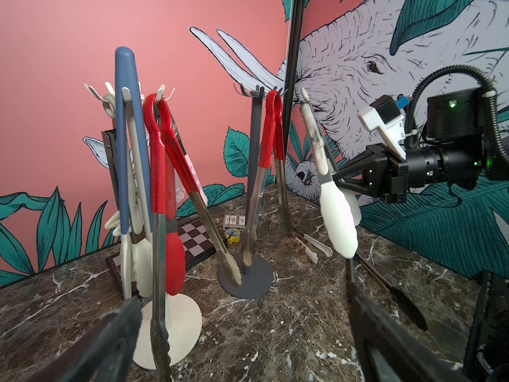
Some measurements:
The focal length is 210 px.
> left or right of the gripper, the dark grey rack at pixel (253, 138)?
Right.
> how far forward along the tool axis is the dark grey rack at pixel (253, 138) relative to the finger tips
Approximately 32.7 cm.
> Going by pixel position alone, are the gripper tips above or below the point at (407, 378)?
Above.
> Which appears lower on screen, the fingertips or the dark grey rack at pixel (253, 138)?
The fingertips.
